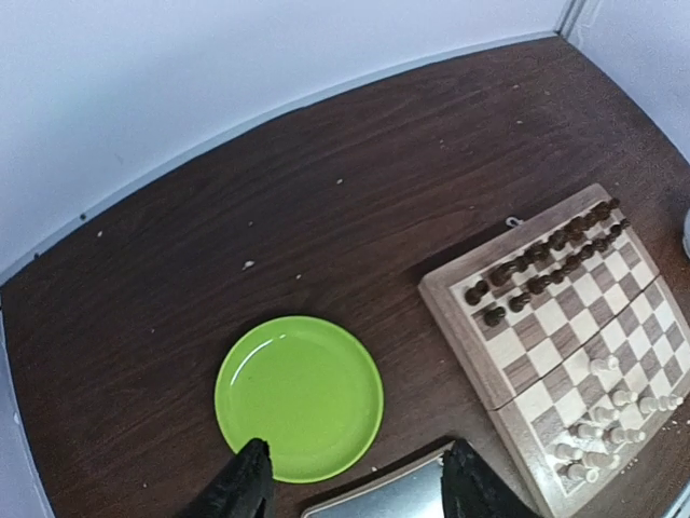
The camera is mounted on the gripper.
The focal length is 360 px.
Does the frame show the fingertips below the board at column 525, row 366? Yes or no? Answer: Yes.
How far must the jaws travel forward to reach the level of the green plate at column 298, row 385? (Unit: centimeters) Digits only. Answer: 18.2
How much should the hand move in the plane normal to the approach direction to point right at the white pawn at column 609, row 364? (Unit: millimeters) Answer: 262 to the right / 129 down
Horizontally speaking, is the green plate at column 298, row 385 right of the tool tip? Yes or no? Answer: No.
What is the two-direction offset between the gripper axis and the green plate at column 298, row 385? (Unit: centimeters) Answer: 5.5 to the left / 14.1 down
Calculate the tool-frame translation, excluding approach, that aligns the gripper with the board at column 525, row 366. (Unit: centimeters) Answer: 15.7 to the right / 12.3 down
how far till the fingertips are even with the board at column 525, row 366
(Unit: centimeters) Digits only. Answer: 18.1
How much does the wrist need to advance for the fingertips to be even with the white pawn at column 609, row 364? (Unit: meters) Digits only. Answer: 0.178
